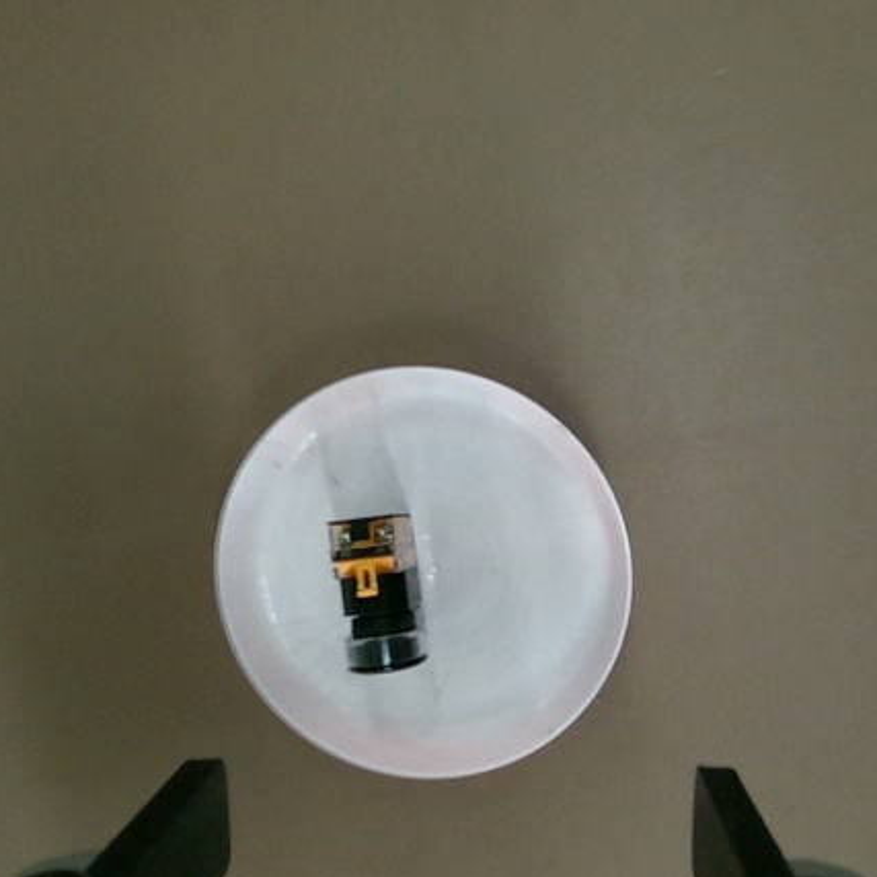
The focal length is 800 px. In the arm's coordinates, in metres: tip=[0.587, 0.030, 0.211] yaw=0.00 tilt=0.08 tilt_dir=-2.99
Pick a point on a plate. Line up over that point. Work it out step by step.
Plate: pixel (522, 543)
Going straight down, the gripper lands at: (528, 570)
Offset right in the image ≈ -0.003 m
Offset up in the image ≈ 0.013 m
Image right, in the arm's axes = (cos(yaw), sin(yaw)) = (cos(0.00), sin(0.00)) = (1.000, 0.000)
Image up, in the arm's axes = (-sin(yaw), cos(yaw)) = (0.000, 1.000)
Move = offset right · image right + offset up · image up = -0.003 · (1.000, 0.000) + 0.013 · (0.000, 1.000) = (-0.003, 0.013) m
Target = tip + move = (0.587, 0.030) + (-0.003, 0.013) = (0.584, 0.043) m
Length of the move = √((-0.003)² + 0.013²) = 0.013 m
Lined up to begin with (within 0.02 m)? 0.013 < 0.02, so yes
